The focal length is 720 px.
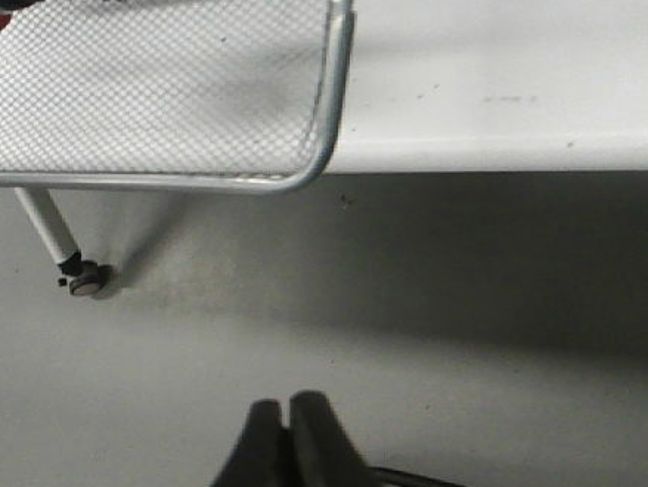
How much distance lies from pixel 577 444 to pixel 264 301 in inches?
19.87

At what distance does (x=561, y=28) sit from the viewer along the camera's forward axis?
29.4cm

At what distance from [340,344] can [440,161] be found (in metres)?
0.817

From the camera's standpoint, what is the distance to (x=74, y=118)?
40.4 cm

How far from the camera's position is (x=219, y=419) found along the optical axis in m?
1.168

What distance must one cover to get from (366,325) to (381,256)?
0.350ft

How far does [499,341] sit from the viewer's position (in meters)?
1.001

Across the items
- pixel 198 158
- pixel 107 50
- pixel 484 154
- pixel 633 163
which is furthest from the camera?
pixel 107 50

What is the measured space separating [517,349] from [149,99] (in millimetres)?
733

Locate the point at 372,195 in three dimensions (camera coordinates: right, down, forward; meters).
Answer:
(0.074, -0.073, 1.121)

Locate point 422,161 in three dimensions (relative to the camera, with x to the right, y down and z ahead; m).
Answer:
(0.042, -0.035, 0.312)

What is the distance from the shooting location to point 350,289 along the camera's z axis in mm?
1115

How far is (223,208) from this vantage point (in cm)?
124.2

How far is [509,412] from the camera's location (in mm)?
975

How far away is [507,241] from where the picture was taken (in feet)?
3.352

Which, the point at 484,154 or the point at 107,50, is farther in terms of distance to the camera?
the point at 107,50

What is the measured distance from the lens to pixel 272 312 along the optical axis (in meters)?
1.166

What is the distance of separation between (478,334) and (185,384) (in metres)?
0.499

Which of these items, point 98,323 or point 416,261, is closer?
point 416,261

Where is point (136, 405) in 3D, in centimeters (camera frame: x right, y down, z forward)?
(-32.5, 28.0, 124.1)

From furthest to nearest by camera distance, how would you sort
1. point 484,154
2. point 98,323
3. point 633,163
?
point 98,323 → point 484,154 → point 633,163

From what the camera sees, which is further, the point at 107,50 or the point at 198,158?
the point at 107,50

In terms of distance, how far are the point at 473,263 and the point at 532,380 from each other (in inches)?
6.93
